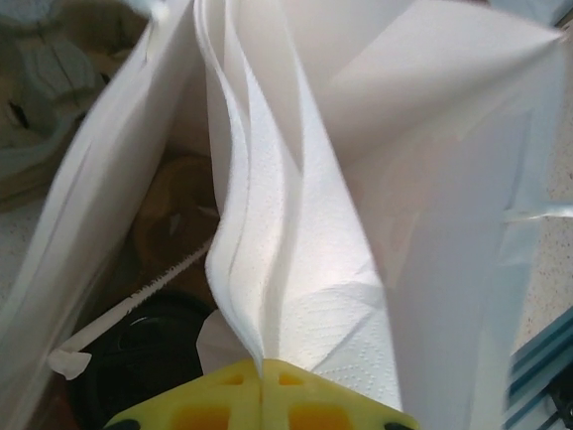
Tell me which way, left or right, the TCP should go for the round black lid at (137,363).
Left

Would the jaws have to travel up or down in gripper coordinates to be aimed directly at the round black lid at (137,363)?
Down

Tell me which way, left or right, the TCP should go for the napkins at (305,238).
Right

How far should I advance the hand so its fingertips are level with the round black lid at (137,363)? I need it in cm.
Around 7.5 cm

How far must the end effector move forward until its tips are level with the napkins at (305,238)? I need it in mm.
Around 22 mm

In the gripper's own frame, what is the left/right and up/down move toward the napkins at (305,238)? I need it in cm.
1.1 cm to the right and 2.7 cm up

